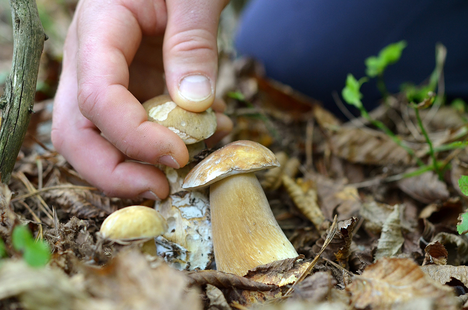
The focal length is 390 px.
The camera depth at the dry brown leaf at (225, 280) is 156 millimetres.
The straight-line distance between the small mushroom at (240, 208) and the dry brown leaf at (225, 280) is 36 millimetres.
The mushroom cap at (230, 163) appears at a camera distance of 169 millimetres.
The small mushroom at (240, 208) lies at roughly 180 millimetres from the camera.
In the comparison between the spot at (227, 162) and the spot at (154, 0), the closer to the camera is the spot at (227, 162).
The distance between the camera and the spot at (163, 242) comes out to 187 millimetres.
The distance between the camera and the spot at (287, 264) comes out to 163 millimetres.
Going straight from the mushroom cap at (230, 163) to the spot at (287, 264) covers 49 millimetres.
